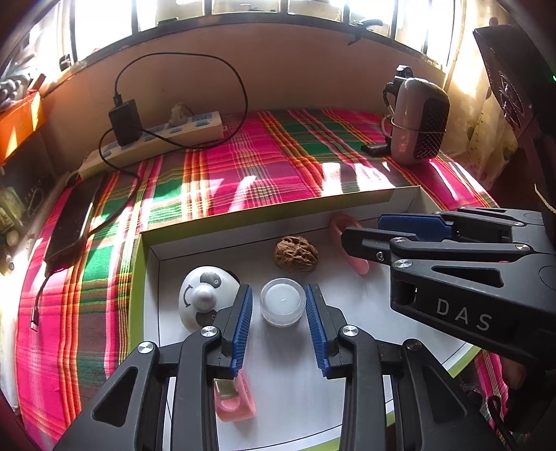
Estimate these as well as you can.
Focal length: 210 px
Input: If the power strip is dragged toward the walnut, which side of the power strip trails, right or left?
Output: left
Input: If a cursor moved straight across the picture from left to right, would it pass the panda-faced toy before the walnut?
Output: yes
